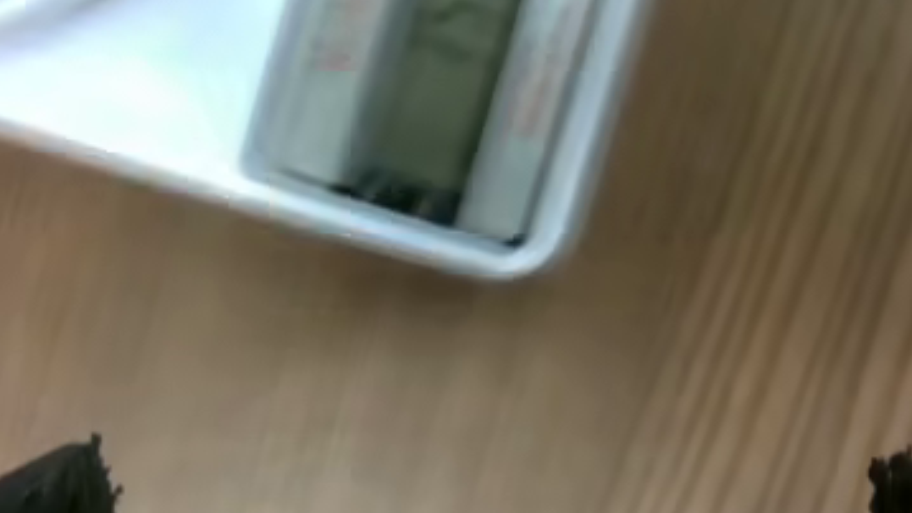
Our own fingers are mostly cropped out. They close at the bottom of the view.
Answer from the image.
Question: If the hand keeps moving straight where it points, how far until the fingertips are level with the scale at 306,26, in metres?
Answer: 0.082 metres

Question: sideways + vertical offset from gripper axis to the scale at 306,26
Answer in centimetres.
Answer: 3.8 centimetres to the left / 3.4 centimetres up

